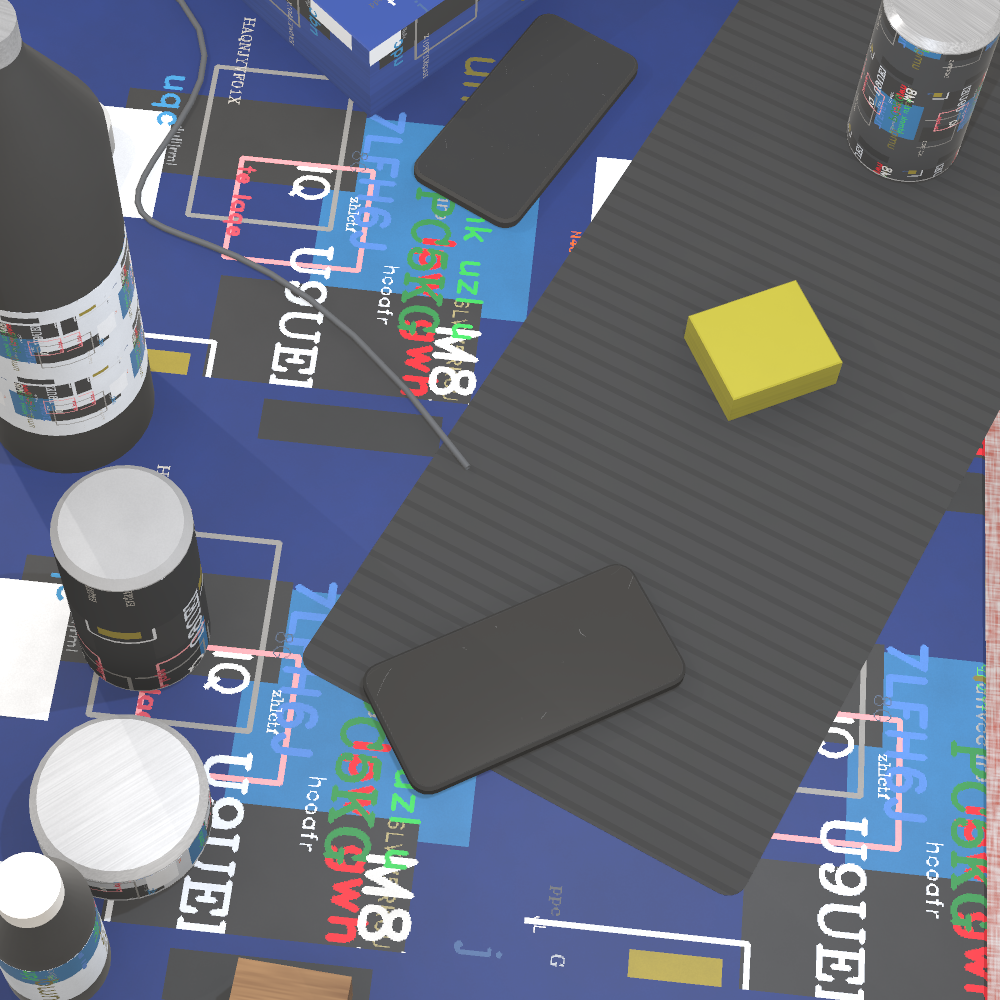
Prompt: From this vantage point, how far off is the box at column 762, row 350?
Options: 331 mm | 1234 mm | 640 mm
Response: 1234 mm

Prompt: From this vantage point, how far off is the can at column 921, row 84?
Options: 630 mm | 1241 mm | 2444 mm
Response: 1241 mm

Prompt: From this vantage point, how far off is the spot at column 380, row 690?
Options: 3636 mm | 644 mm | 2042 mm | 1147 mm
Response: 1147 mm

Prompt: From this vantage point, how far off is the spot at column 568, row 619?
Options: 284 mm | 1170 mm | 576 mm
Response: 1170 mm

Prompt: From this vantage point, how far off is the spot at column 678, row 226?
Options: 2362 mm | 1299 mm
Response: 1299 mm

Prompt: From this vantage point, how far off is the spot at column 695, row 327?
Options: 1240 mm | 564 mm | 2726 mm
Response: 1240 mm

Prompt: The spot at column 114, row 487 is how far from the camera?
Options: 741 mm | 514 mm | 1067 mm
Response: 1067 mm

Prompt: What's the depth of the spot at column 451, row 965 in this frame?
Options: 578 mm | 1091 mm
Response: 1091 mm

